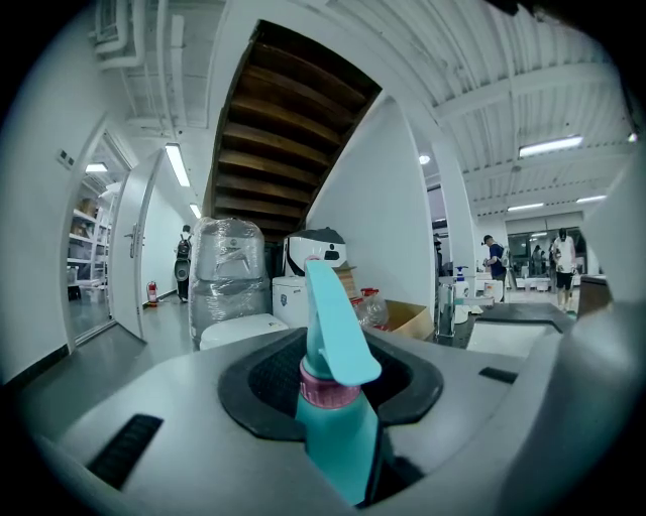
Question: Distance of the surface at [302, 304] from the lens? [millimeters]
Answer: 799

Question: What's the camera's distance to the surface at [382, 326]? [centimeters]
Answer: 102.6

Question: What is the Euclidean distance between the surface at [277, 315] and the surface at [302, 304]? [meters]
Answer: 0.273

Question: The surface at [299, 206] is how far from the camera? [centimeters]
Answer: 209.0

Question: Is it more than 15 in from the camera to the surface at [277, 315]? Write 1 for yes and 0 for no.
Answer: 1

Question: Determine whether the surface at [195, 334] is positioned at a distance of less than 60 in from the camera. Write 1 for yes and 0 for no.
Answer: 1

